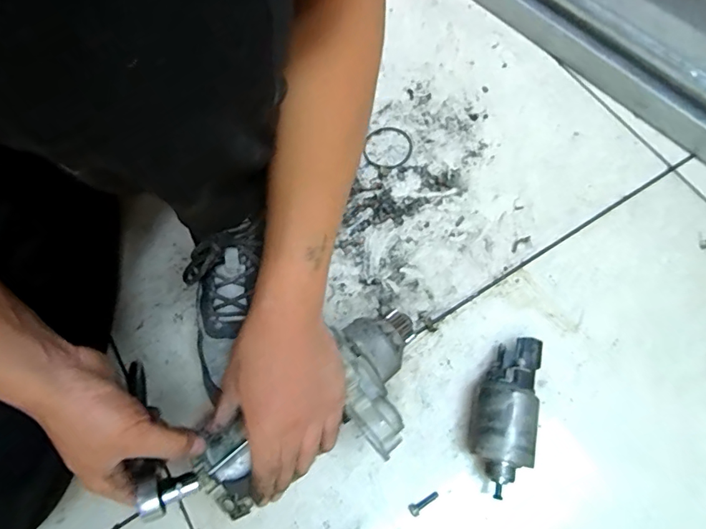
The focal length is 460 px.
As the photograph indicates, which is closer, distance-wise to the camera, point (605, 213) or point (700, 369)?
point (700, 369)

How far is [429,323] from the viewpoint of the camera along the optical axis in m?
0.458

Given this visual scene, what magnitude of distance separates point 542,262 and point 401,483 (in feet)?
0.851

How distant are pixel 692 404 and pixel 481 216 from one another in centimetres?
26.1

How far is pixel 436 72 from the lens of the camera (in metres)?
0.578

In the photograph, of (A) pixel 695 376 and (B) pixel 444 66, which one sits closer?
(A) pixel 695 376

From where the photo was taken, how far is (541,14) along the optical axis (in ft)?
1.819

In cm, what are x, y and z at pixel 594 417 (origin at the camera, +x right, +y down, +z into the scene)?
(21.9, 13.9, 41.6)

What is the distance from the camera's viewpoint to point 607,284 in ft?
1.523

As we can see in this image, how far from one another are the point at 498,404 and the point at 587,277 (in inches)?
7.04

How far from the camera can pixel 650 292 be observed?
460mm

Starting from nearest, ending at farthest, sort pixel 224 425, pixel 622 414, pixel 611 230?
1. pixel 224 425
2. pixel 622 414
3. pixel 611 230

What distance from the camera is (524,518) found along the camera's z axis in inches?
15.50

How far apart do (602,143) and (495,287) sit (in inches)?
8.79

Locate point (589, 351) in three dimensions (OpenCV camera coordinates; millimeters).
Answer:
(227, 84, 441)

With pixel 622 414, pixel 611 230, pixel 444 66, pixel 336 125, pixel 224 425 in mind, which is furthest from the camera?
pixel 444 66

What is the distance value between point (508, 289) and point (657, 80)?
0.287 metres

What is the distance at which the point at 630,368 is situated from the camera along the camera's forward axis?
1.422ft

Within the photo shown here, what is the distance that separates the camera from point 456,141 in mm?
539

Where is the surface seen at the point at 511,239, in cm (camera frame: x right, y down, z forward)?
(16.8, -2.7, 48.8)

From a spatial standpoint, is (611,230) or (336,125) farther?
(611,230)

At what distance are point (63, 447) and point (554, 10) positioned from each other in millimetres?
647

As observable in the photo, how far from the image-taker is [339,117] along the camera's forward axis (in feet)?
1.006
